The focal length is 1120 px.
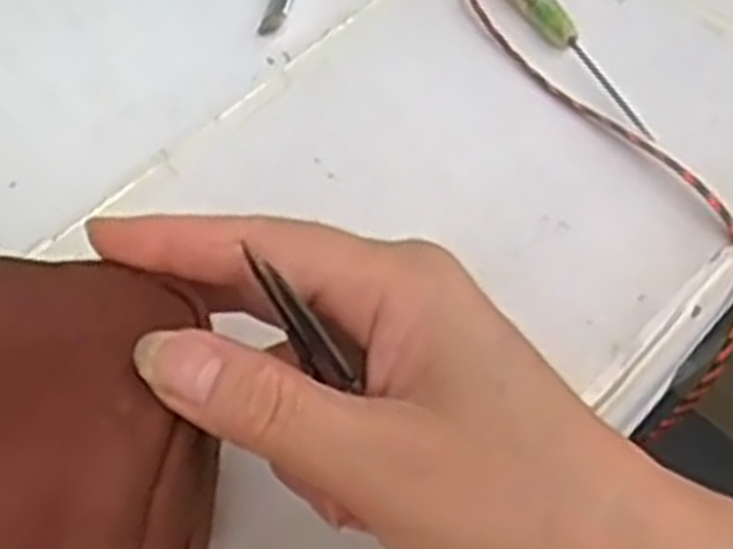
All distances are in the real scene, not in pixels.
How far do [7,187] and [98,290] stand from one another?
0.366 feet

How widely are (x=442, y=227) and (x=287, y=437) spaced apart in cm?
14.1

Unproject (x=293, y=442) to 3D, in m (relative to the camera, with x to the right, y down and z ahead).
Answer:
(-0.016, 0.036, 0.241)

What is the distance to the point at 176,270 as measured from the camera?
0.892 ft

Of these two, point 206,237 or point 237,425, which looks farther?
point 206,237

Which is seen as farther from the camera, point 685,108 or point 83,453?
point 685,108

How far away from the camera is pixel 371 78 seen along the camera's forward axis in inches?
15.55

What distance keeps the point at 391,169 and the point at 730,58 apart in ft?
0.44

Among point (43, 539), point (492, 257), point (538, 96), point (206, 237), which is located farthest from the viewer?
point (538, 96)

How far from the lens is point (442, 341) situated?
9.60 inches

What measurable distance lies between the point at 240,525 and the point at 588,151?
0.17 metres

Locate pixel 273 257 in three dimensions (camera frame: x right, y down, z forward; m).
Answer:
(-0.022, -0.004, 0.259)

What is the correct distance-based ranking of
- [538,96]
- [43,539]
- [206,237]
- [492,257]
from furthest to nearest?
[538,96], [492,257], [206,237], [43,539]

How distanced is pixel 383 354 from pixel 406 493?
3.1cm

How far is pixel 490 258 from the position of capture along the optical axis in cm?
36.1

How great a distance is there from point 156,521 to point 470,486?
0.07 meters

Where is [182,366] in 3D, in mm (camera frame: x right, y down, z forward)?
(-41, 21, 248)

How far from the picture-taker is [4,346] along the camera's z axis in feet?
0.80

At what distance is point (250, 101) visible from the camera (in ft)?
1.27

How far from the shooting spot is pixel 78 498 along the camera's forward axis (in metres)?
0.24

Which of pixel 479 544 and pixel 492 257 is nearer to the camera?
pixel 479 544

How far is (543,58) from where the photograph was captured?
407 mm

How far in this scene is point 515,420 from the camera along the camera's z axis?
239 millimetres
